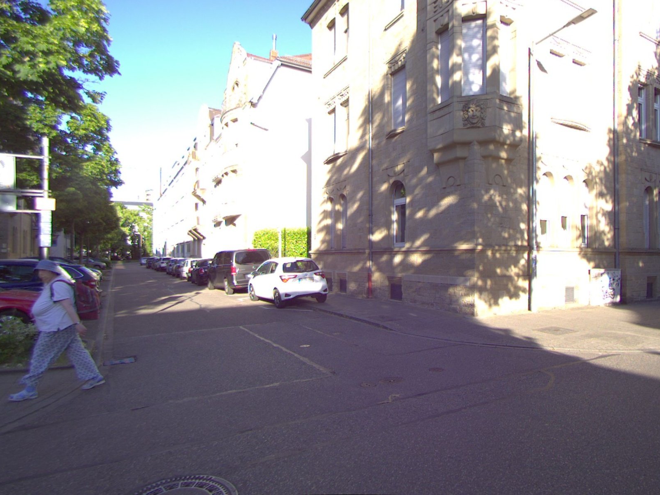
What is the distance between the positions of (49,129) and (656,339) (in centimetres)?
2015

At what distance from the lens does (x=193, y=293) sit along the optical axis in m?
17.1

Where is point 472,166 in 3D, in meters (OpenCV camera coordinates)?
(3.57, -1.97, 10.07)

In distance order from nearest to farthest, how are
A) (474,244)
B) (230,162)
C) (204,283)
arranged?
1. (474,244)
2. (204,283)
3. (230,162)

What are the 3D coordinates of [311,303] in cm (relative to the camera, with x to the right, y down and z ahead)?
(-57, 166, 1255)

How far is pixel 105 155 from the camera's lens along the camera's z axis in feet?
60.7

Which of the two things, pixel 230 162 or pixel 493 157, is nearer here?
pixel 493 157

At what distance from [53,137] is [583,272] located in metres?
19.9

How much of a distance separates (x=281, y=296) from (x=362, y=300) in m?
2.52

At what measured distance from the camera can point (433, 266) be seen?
37.2 ft

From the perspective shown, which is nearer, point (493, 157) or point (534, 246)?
point (493, 157)

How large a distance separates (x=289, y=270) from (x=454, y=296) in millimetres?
5028

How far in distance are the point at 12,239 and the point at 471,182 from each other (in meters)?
39.4

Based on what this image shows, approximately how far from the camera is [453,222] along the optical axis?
1060cm

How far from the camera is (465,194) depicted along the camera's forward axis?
10.2 metres

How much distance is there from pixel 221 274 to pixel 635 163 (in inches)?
639

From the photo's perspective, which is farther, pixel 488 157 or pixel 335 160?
pixel 335 160

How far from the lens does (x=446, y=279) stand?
10749 millimetres

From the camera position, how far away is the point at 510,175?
35.3 ft

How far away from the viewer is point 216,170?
3674cm

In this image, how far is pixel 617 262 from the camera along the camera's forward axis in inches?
507

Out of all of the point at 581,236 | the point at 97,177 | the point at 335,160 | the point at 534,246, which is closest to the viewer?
the point at 534,246

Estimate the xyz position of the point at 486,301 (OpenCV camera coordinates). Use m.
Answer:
(4.04, 1.33, 10.25)
